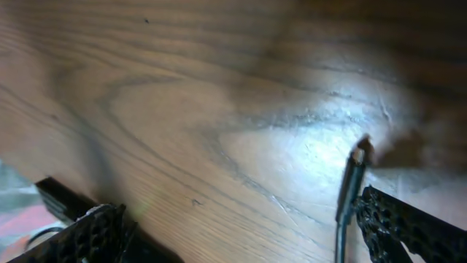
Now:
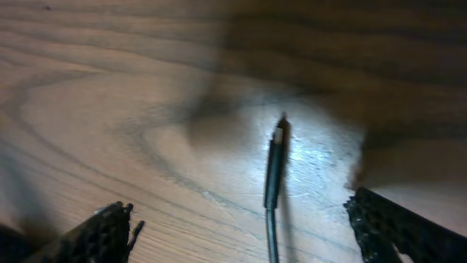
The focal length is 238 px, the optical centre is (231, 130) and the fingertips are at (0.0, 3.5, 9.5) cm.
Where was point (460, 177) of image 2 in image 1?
out of view
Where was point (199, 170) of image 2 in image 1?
[268, 176]
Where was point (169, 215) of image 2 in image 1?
[232, 211]
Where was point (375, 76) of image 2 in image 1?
out of view
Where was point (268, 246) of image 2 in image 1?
[334, 258]
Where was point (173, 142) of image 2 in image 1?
[246, 148]
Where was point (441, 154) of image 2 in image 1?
out of view
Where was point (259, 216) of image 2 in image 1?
[323, 226]
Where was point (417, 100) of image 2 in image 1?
out of view
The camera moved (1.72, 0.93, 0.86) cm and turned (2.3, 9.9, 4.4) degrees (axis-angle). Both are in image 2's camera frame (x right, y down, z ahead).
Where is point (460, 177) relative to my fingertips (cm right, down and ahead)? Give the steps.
In image 1: out of view, so can't triangulate
Depth: about 8.4 cm
Right of the camera: about 8.3 cm
Down from the camera: about 1.7 cm
Offset = (right, down, depth) - fingertips = (8.3, 1.7, 8.4) - (0.0, 3.5, 9.5) = (8.3, -1.8, -1.1) cm
Between the fingers? no
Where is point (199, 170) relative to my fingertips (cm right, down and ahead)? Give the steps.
In image 1: (268, 176)
Lens distortion: small
Corrected for the turn = (268, 176) rotated by (-2.3, -9.9, -4.4) degrees = (231, 184)
Parallax in x = 231 - 199 = 32 px
Pixels from centre = 231 - 231 = 0 px
Depth = (focal length * move right - pixels from centre * move ahead) / parallax = (238 * 1.72 - 0 * 0.86) / 32 = (409.36 - 0) / 32 = 409.36 / 32 = 12.8 cm
Right of the camera = (x - centre x) * depth / focal length = (199 - 231) * 12.8 / 238 = -1.7 cm
Down from the camera = (y - centre y) * depth / focal length = (170 - 130) * 12.8 / 238 = 2.2 cm
Offset = (right, down, depth) - fingertips = (-1.7, 2.2, 12.8) - (0.0, 3.5, 9.5) = (-1.7, -1.3, 3.3) cm
Between the fingers? no
